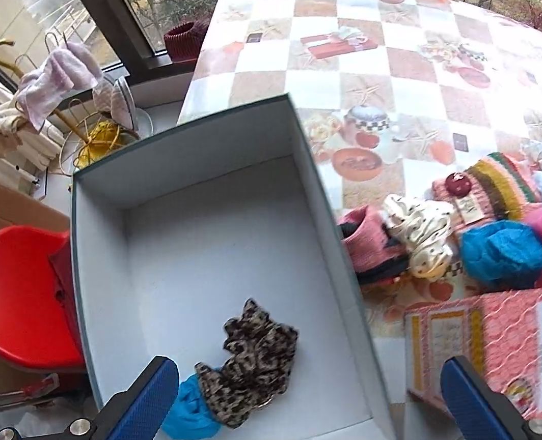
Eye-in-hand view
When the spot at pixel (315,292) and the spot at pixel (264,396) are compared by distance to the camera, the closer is the spot at pixel (264,396).
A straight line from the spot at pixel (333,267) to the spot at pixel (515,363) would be 16.2 cm long.
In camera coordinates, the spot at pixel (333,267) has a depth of 25.1 cm.
